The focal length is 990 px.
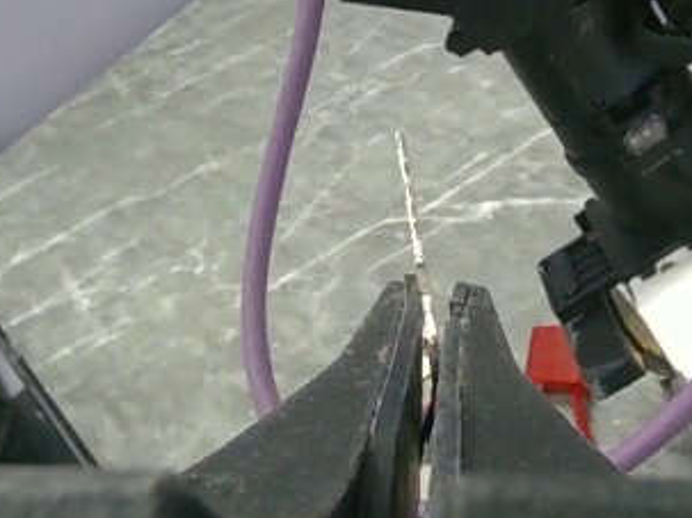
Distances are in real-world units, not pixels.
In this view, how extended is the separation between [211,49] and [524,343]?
0.407 meters

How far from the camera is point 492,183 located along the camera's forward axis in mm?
610

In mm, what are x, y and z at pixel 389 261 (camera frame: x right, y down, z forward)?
(28, 1, 606)

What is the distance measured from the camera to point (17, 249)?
75.2cm

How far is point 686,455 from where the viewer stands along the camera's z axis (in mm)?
463

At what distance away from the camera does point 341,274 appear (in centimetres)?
61.5

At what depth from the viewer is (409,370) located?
0.349 feet

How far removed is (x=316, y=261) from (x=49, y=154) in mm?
290

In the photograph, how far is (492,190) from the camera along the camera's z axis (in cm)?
60.7

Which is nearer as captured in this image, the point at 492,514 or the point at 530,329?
the point at 492,514

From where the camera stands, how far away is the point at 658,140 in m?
0.344

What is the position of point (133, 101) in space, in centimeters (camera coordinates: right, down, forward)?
(-16.5, -12.7, 80.8)

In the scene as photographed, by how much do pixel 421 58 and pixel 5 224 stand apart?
1.097 feet

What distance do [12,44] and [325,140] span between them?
1.007 feet

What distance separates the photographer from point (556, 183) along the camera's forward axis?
1.934ft

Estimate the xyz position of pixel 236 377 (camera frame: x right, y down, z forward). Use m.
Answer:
(-0.061, 0.068, 0.601)

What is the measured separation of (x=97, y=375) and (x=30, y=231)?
0.531 ft

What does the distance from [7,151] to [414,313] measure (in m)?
0.766

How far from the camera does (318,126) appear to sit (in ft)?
2.312
